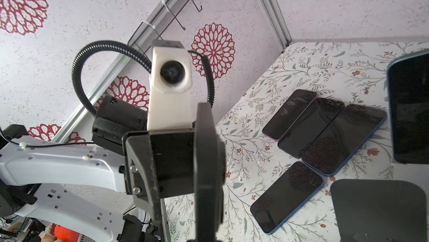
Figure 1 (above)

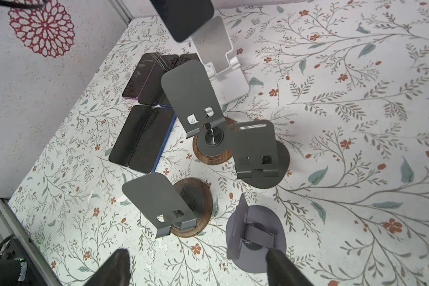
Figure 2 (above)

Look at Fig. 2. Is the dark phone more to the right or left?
Left
